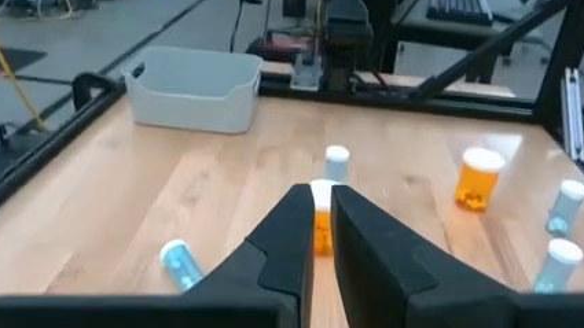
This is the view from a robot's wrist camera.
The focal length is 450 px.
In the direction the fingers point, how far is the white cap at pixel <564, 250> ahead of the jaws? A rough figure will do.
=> 9 inches
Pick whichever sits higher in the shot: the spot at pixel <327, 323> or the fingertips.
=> the fingertips
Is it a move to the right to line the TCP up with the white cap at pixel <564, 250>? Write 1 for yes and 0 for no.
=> 1
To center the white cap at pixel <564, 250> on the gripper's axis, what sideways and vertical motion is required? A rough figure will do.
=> right: 9 inches; down: 7 inches
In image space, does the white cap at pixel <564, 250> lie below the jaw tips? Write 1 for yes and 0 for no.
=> 1
